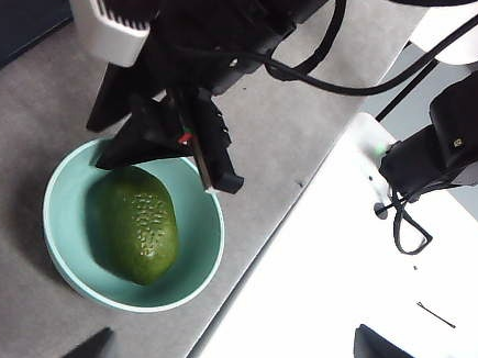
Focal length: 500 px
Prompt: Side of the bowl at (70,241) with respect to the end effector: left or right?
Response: Left.

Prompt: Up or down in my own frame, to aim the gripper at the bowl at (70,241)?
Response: Down.

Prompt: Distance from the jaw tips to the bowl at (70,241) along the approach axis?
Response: 212 millimeters.

